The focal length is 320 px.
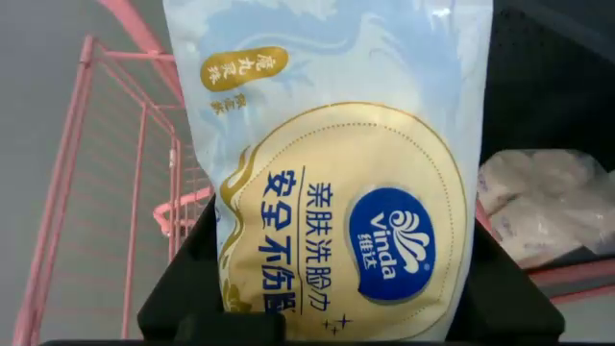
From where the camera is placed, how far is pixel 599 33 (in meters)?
0.26

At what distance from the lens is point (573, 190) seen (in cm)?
45.8

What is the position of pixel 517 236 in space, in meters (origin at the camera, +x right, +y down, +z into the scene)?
(0.293, 0.080, 0.431)

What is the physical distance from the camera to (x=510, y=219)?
0.44m

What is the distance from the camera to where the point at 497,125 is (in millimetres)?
620

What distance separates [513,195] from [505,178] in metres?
0.03

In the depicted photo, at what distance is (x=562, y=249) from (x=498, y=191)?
0.10 metres

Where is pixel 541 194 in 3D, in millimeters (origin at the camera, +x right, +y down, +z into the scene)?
(342, 23, 451)

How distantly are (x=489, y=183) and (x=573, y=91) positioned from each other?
29.7 cm

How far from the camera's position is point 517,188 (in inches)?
17.82

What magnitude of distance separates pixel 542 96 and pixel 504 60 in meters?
0.17

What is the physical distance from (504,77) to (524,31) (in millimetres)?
90

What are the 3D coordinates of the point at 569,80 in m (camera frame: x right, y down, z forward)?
(0.456, -0.169, 0.537)

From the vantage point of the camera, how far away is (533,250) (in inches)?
16.53

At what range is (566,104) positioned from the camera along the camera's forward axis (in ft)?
1.98

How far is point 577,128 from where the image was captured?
2.238 ft

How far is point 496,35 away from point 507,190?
0.21m

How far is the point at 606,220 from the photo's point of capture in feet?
1.42
